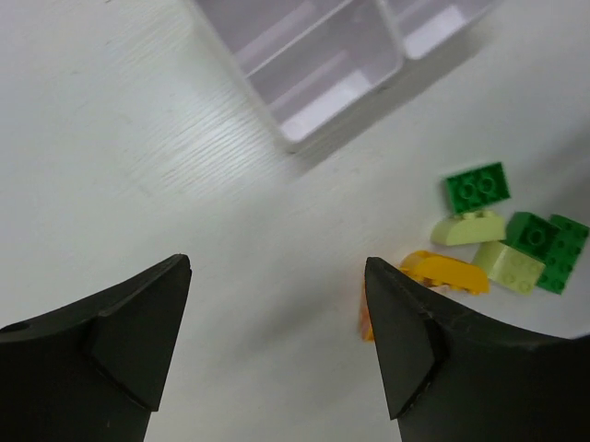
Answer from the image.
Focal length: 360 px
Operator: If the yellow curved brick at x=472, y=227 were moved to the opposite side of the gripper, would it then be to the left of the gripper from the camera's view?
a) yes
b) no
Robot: a
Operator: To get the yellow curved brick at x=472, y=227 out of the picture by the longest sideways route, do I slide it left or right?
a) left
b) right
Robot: a
